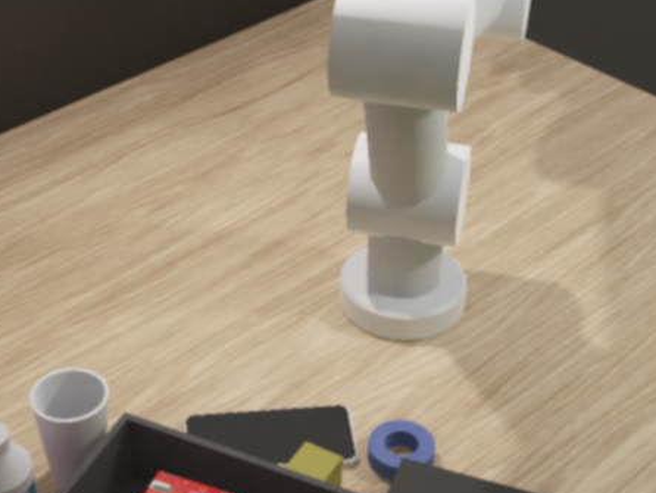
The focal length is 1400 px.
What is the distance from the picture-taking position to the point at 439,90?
1145 millimetres

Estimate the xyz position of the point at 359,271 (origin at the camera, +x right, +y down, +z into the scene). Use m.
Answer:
(0.033, 0.026, 1.468)

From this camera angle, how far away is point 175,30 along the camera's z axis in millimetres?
1869

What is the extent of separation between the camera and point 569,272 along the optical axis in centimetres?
153.2

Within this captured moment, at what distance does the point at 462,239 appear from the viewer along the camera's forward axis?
157.7 centimetres

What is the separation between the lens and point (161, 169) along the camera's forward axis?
1677mm

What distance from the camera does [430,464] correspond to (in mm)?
1281

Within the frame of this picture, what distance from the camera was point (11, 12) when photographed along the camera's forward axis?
65.35 inches

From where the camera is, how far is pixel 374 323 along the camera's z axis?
1.427 metres

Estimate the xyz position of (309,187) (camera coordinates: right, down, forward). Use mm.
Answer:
(-22, -70, 1653)

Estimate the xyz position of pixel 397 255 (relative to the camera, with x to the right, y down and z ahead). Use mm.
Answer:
(70, 9, 1402)

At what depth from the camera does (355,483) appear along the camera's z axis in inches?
50.16
